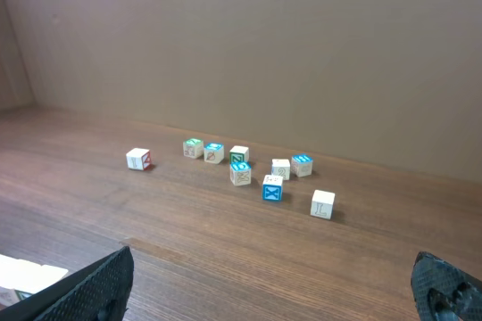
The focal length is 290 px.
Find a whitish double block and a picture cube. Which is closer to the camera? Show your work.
Whitish double block: pixel (241, 169), depth: about 49.2 cm
Picture cube: pixel (322, 200), depth: about 42.4 cm
Comparison: 42.4 < 49.2
Closer: picture cube
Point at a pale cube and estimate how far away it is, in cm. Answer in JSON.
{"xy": [280, 164], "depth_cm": 52.3}
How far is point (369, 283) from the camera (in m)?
0.32
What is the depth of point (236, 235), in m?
0.39
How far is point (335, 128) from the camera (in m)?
0.61
